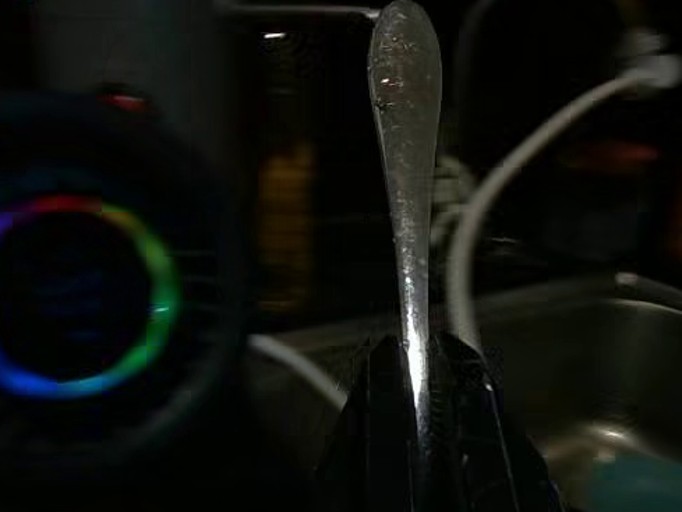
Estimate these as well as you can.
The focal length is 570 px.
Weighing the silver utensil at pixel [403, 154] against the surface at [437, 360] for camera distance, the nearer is the surface at [437, 360].
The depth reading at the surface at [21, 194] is 22.3 cm.
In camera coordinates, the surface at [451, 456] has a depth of 7.3 cm.
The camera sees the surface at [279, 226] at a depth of 47.1 cm.
